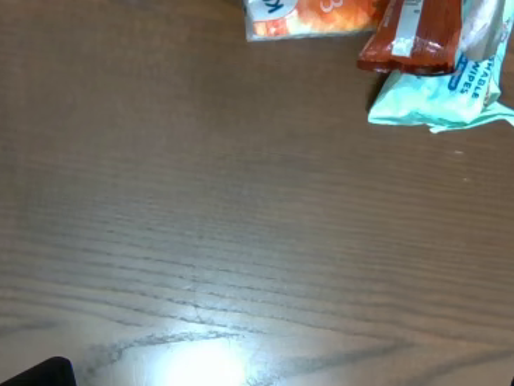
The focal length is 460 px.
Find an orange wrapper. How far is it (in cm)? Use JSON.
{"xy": [304, 4], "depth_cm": 22.1}
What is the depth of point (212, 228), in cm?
27.0
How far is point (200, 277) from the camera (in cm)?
27.5
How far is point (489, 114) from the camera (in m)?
0.244
